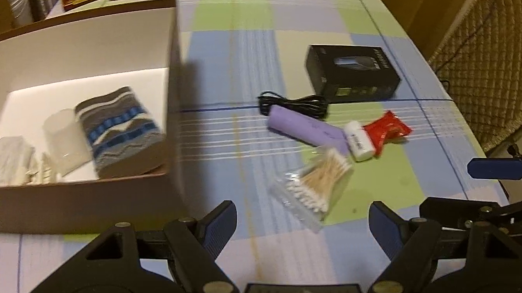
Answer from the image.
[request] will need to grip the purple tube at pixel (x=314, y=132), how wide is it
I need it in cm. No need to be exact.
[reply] roughly 3 cm
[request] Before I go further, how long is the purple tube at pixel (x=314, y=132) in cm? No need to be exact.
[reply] roughly 10 cm
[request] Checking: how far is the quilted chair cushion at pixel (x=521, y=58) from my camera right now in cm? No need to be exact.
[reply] roughly 65 cm
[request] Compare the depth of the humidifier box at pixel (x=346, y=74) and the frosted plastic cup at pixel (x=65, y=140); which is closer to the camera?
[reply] the frosted plastic cup
